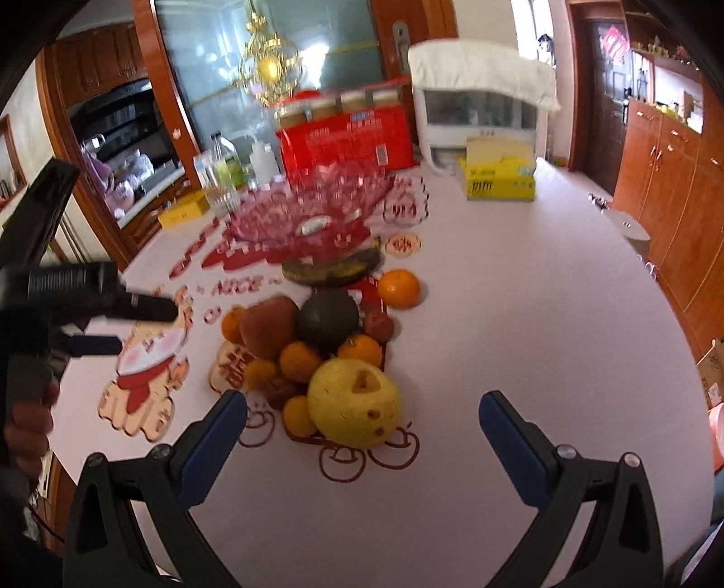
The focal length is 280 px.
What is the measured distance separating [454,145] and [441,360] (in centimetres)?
42.4

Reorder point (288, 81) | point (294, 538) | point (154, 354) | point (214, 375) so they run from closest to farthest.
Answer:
point (294, 538) → point (214, 375) → point (154, 354) → point (288, 81)

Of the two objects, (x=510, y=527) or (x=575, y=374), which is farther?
(x=575, y=374)

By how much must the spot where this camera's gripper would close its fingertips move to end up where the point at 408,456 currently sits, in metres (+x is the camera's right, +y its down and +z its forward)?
(0.036, 0.080, 0.069)

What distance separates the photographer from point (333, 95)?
0.451 meters

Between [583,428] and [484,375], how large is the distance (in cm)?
11.4

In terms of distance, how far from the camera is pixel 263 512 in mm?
179

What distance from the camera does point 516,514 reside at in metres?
0.145

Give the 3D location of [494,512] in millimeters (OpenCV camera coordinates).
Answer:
(100, 154, 152)

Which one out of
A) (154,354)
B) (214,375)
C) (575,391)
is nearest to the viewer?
(575,391)

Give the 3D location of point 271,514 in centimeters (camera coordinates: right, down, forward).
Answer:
(-7.7, 17.1, 17.7)

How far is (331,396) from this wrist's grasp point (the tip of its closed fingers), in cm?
6.0

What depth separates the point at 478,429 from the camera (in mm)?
200

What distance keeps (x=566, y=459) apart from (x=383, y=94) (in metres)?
0.638

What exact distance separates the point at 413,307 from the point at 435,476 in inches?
6.95

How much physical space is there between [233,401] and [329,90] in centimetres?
75.6

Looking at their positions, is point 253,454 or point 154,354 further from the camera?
point 154,354

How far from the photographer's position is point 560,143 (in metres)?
2.113

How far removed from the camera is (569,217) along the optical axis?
0.366 m

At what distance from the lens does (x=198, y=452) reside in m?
0.070

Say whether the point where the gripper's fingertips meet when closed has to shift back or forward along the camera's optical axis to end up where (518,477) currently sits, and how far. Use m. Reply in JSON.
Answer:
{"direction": "back", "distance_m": 0.058}

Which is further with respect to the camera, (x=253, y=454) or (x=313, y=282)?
(x=313, y=282)

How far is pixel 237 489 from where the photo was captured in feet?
0.637

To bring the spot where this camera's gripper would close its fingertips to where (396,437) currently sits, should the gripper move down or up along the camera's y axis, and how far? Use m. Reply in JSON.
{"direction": "down", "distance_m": 0.068}

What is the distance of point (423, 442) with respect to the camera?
0.668 ft

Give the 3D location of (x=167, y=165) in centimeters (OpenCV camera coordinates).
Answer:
(-133.2, -99.3, 133.4)

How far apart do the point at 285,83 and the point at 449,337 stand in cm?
73.6
